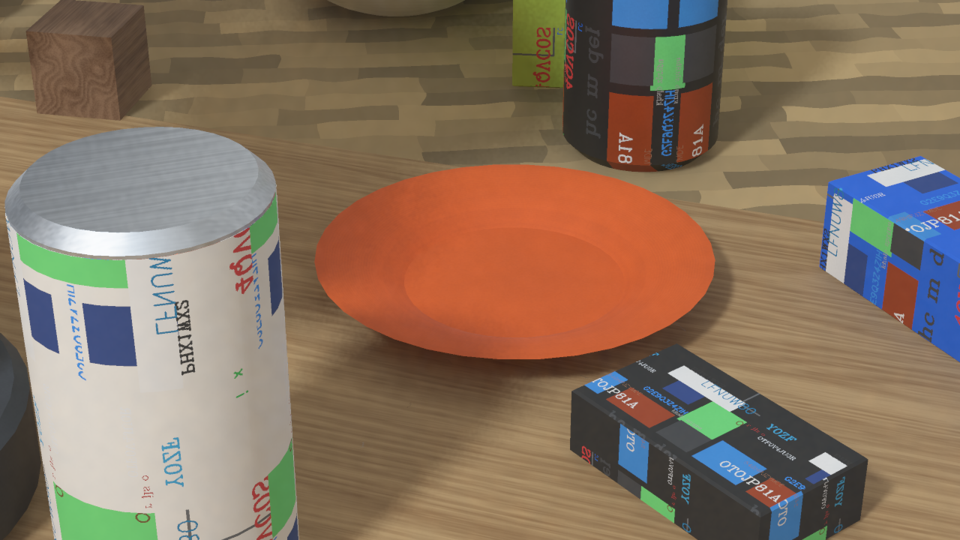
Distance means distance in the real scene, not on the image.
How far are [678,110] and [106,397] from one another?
329mm

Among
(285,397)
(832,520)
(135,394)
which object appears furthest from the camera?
(832,520)

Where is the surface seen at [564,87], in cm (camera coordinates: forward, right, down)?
(71.8, 3.4, -7.4)

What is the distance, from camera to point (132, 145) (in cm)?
45.0

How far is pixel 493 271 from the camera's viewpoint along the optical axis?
2.071ft

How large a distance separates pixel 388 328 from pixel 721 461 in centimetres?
13.0

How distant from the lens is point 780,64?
0.807m

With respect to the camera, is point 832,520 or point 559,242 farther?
point 559,242

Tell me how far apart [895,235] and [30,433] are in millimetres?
291

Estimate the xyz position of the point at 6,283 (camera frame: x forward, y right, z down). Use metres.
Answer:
(0.632, -0.170, 0.005)

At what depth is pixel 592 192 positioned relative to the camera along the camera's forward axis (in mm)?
666

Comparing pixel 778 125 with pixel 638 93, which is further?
pixel 778 125

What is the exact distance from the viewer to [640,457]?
0.513 metres

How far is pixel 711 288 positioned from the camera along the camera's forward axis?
2.064 feet

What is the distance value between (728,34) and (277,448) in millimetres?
445

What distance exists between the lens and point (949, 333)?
1.922ft

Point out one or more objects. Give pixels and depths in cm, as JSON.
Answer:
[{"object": "cube", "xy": [89, 59], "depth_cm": 74.1}, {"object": "box", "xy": [715, 452], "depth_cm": 50.2}]

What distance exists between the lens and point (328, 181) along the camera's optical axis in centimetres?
70.2
